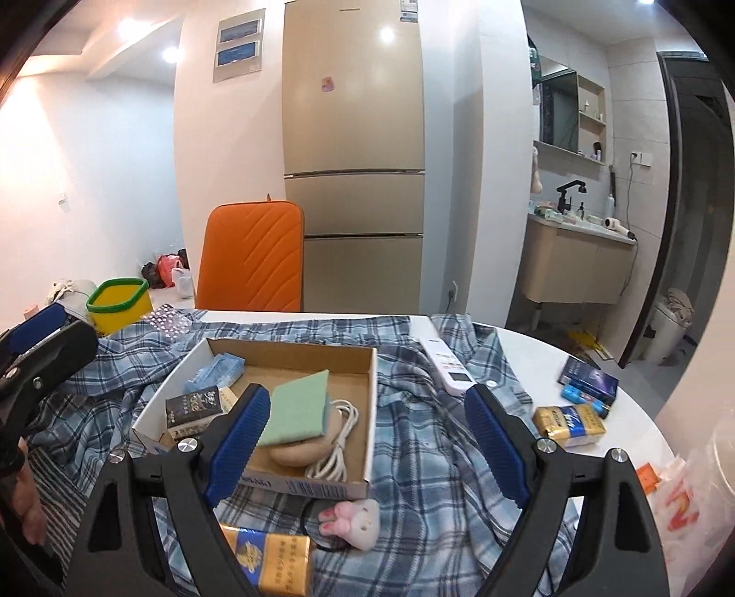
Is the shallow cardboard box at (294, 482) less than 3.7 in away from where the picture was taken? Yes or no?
no

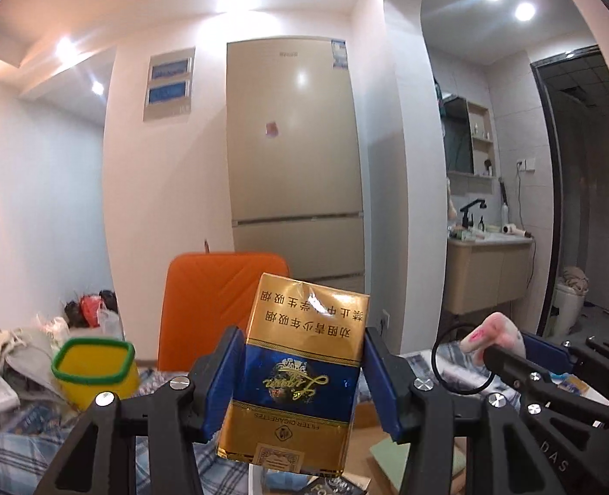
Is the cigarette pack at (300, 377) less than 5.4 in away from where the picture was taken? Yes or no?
yes

